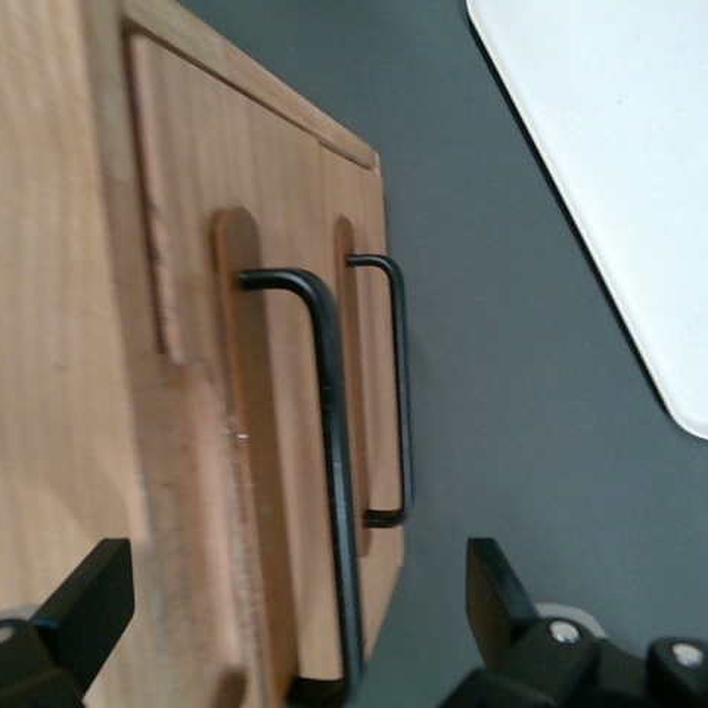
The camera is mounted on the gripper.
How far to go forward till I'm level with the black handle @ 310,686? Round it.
5 centimetres.
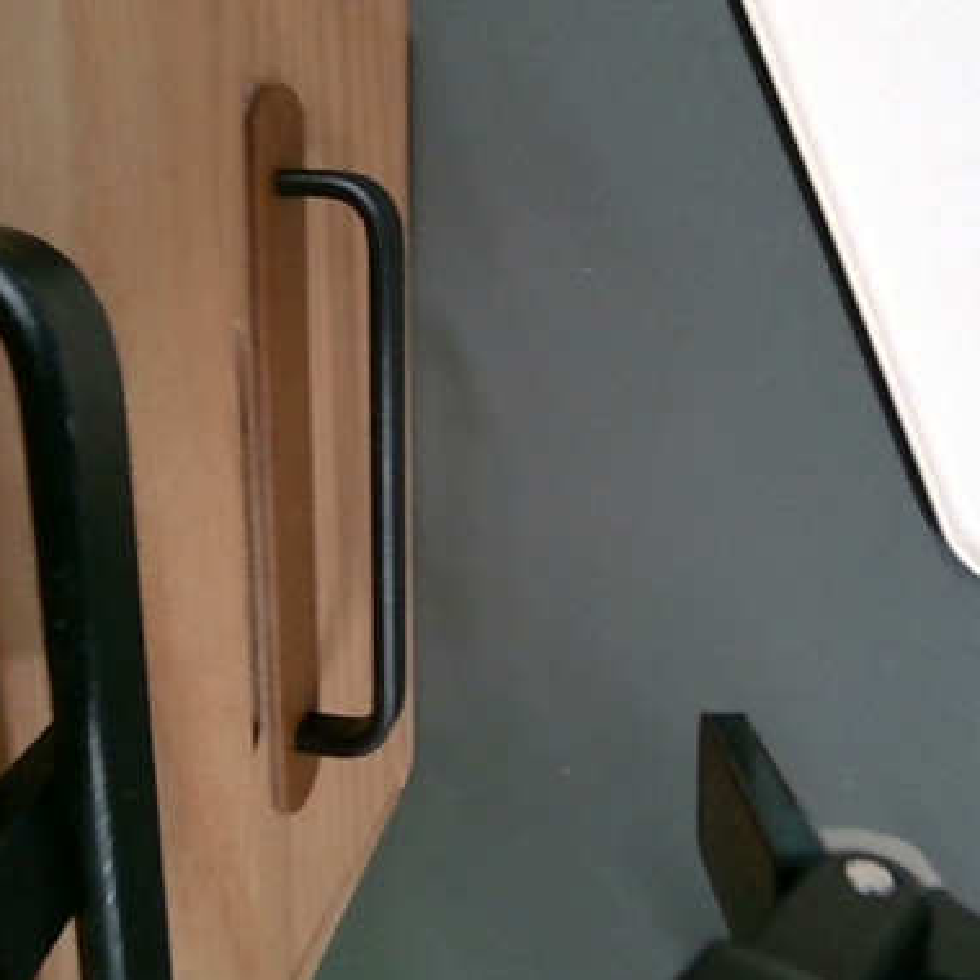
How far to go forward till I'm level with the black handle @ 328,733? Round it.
13 centimetres.
